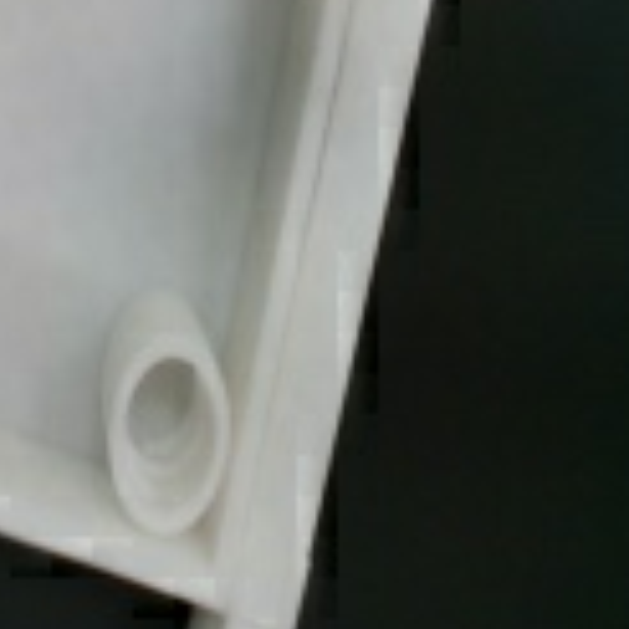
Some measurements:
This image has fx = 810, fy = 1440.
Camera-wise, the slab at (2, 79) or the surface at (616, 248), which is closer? The slab at (2, 79)
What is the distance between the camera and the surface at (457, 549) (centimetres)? Approximately 28.9 cm
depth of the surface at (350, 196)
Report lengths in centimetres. Approximately 22.4 cm
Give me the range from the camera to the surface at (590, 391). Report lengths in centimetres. Approximately 29.6 cm
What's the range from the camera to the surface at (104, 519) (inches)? Approximately 8.7 in
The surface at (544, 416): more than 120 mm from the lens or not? Yep
